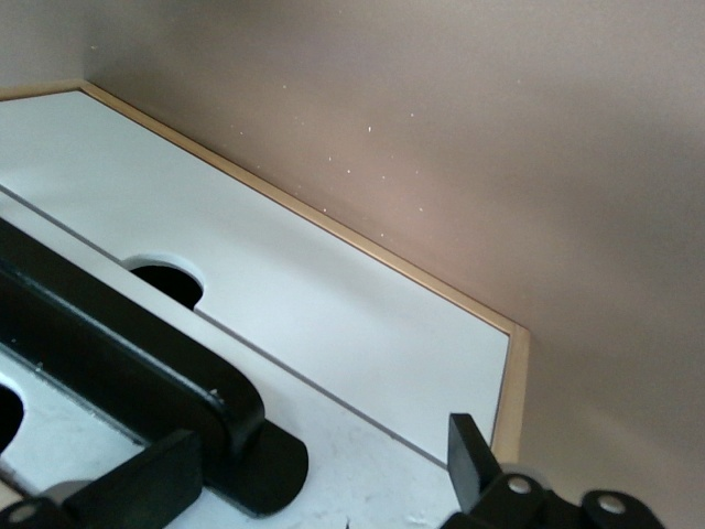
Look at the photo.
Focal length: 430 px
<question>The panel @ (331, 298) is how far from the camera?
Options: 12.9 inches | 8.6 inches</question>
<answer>8.6 inches</answer>
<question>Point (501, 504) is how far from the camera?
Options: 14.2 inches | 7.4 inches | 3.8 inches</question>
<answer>3.8 inches</answer>
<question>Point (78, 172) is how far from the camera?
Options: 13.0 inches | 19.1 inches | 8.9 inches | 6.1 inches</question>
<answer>8.9 inches</answer>
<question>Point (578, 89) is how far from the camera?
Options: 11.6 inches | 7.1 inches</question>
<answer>7.1 inches</answer>
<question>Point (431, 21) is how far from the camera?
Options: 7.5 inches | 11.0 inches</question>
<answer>7.5 inches</answer>
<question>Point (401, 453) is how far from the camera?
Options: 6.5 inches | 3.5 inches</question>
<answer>6.5 inches</answer>
